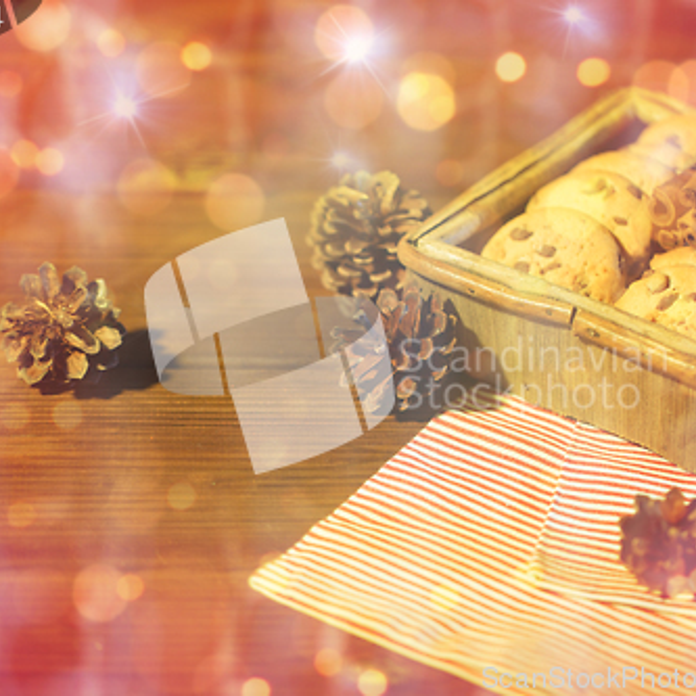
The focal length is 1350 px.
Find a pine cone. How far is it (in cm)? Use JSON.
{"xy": [61, 327], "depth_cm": 63.1}
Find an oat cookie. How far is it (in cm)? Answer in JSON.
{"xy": [563, 251], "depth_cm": 60.8}
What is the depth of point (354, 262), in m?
0.671
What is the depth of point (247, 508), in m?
0.584
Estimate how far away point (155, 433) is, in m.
0.621
